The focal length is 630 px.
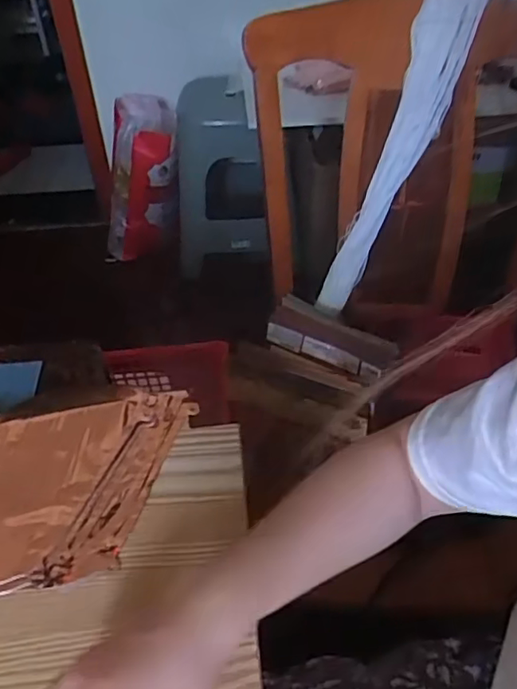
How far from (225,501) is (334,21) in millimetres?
689

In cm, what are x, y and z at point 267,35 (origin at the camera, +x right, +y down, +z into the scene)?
(1.2, -42.8, 86.5)

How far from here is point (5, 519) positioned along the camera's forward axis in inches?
18.80

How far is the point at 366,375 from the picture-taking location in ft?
2.832

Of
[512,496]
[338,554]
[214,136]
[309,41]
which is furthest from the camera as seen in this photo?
[214,136]

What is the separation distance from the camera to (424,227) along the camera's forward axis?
1045 millimetres

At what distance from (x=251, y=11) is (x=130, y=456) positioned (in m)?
2.489

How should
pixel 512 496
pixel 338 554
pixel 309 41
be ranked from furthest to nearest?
pixel 309 41 > pixel 338 554 > pixel 512 496

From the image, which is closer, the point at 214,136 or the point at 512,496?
the point at 512,496

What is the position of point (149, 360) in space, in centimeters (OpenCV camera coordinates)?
(-17.4, 2.6, 101.4)

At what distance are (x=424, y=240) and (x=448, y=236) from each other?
2.10 inches

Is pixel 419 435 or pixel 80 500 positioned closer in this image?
pixel 419 435

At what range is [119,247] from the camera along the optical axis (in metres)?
2.205

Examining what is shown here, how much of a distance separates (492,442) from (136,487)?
0.273 metres

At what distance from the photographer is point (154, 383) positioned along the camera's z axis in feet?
3.389

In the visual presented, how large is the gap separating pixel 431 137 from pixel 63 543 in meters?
0.772

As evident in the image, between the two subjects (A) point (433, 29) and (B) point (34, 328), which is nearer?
(A) point (433, 29)

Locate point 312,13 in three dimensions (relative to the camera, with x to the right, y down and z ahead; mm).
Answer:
(74, -453, 855)

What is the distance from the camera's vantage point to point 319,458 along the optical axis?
0.873 meters

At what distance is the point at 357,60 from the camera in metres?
0.895

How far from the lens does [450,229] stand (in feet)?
3.520

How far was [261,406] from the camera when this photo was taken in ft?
2.865

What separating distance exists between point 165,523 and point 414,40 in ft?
2.536
